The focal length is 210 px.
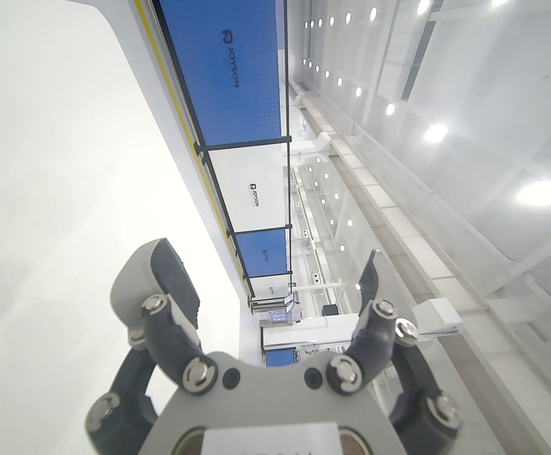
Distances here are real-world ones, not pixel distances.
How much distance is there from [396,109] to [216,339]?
6.795 m

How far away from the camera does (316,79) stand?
880.2 cm

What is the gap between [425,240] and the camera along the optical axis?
4536 mm

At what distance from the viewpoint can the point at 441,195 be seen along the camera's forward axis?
4.167 m

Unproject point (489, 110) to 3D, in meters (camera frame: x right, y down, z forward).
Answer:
(3.764, -2.254, 3.191)

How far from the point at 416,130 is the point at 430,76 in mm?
1095

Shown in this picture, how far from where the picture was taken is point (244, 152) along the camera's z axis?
7.146 feet

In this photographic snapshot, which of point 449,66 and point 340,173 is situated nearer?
point 449,66

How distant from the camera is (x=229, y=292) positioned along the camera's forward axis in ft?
2.640

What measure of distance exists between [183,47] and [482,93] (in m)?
4.871

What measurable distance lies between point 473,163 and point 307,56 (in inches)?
362.01

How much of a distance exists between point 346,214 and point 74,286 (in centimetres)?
712.1

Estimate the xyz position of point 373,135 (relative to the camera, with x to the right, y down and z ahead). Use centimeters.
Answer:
(312.2, -317.7, 591.5)

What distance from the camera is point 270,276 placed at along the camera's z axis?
4.054 meters

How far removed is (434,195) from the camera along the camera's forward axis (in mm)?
4322

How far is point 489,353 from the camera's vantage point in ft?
9.897

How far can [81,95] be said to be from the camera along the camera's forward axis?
0.725ft

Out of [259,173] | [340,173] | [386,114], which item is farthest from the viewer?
[340,173]

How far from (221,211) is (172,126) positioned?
1.239m

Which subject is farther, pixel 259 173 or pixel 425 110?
pixel 425 110

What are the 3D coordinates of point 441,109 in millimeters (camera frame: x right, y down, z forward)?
(3572, -2741, 3986)

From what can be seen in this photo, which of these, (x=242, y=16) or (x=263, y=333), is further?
(x=263, y=333)

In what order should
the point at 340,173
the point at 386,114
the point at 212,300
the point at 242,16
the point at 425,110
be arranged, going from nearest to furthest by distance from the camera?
1. the point at 212,300
2. the point at 242,16
3. the point at 425,110
4. the point at 386,114
5. the point at 340,173
